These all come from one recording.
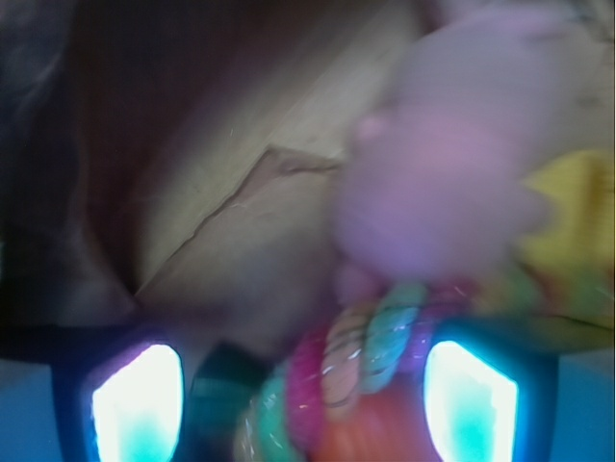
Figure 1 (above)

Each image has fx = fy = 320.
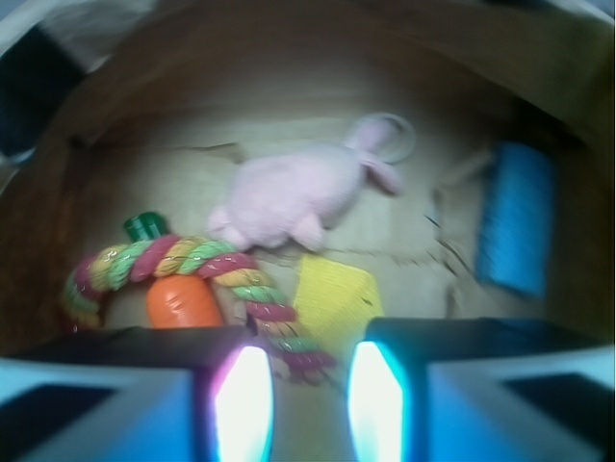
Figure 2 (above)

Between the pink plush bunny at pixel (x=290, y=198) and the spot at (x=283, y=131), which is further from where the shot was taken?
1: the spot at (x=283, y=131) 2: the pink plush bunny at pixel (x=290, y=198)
1

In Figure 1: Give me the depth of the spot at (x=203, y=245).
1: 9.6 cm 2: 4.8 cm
1

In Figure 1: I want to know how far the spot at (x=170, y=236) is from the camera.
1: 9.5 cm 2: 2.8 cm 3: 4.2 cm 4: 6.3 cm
1

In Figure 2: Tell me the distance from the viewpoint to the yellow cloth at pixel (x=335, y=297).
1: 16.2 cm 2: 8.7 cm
1

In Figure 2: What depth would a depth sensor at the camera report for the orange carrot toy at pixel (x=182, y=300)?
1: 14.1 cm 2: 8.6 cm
1

